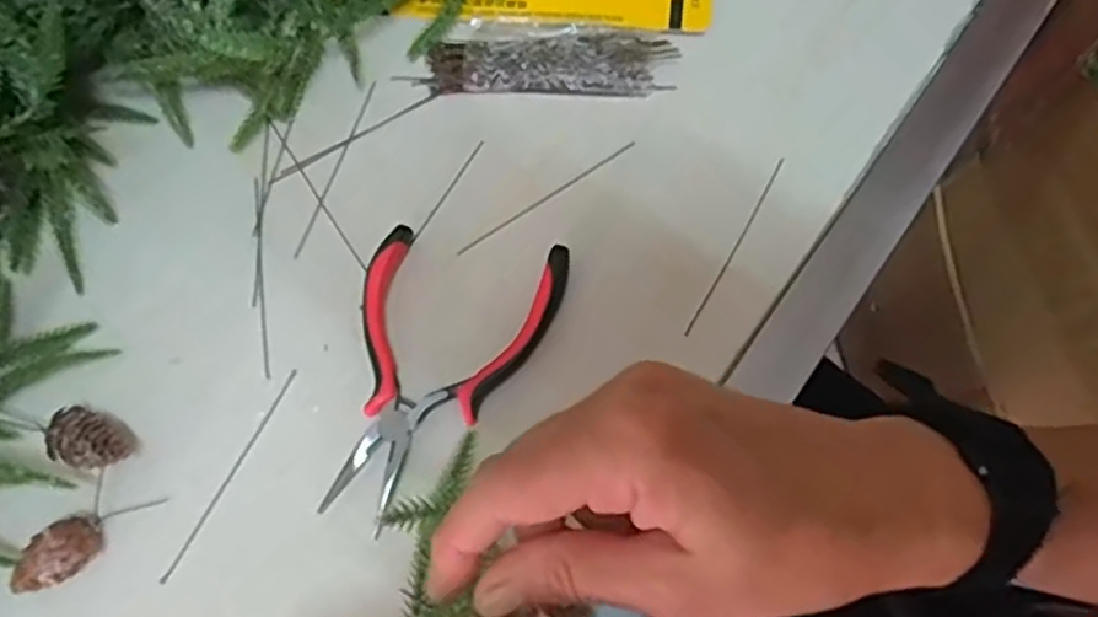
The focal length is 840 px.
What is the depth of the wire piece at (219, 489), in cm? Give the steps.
Edges: (296, 370), (160, 585)
Actual size ≈ 10.8 cm
Apparent size = √((296 - 160)² + (585 - 370)²) = 254 px
Distance = focal length × actual size / apparent size = 840 × 10.8 / 254 = 35.7 cm
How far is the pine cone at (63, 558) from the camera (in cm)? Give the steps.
Edges: (9, 587), (102, 524)
Actual size ≈ 4.6 cm
Apparent size = √((102 - 9)² + (587 - 524)²) = 112 px
Distance = focal length × actual size / apparent size = 840 × 4.6 / 112 = 34.5 cm
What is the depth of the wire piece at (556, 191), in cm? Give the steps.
Edges: (456, 254), (636, 142)
Actual size ≈ 10.1 cm
Apparent size = √((636 - 456)² + (254 - 142)²) = 212 px
Distance = focal length × actual size / apparent size = 840 × 10.1 / 212 = 40.0 cm
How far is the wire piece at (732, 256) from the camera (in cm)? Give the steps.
Edges: (783, 159), (685, 336)
Actual size ≈ 9.2 cm
Apparent size = √((783 - 685)² + (336 - 159)²) = 202 px
Distance = focal length × actual size / apparent size = 840 × 9.2 / 202 = 38.3 cm
